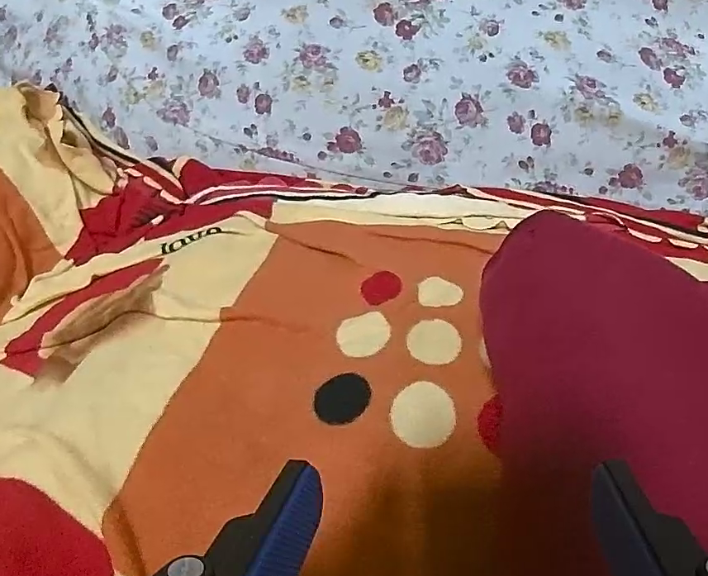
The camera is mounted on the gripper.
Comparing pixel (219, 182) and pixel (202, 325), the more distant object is pixel (219, 182).
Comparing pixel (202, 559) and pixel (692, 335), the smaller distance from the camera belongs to pixel (202, 559).
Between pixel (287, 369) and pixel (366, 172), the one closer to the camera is pixel (287, 369).
